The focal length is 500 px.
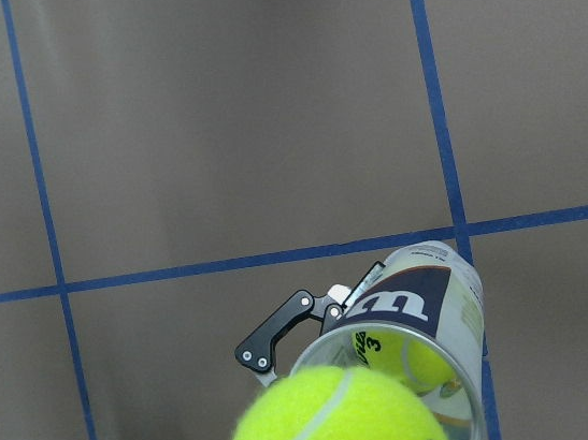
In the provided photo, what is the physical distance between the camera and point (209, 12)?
0.440 meters

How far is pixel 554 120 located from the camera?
0.362 metres

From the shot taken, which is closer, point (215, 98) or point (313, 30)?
point (313, 30)

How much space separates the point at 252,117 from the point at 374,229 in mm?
145

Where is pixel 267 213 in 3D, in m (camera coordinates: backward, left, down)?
(-0.441, 0.024, -0.006)

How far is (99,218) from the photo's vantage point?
1.635 feet

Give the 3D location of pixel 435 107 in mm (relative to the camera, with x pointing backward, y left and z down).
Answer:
(-387, -111, -88)

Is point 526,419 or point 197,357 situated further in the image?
point 197,357

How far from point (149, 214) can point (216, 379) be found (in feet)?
0.561

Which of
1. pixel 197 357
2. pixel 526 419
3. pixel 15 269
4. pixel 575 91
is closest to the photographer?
pixel 575 91

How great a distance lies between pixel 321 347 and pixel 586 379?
280 millimetres

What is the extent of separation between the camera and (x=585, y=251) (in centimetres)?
36.3

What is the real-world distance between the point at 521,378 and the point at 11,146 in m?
0.536

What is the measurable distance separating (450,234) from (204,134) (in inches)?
9.14

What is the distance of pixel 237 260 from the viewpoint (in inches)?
17.88

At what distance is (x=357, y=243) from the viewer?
0.417m

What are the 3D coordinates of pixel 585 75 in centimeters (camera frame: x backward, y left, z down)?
(-35.3, -20.8, -10.4)

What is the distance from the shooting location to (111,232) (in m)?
0.495

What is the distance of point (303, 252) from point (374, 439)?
1.061ft

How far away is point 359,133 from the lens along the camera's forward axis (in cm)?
40.8

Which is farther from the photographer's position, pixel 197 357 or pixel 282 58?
pixel 197 357

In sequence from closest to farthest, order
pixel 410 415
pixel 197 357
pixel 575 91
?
pixel 410 415
pixel 575 91
pixel 197 357

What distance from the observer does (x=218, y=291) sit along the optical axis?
0.463 m
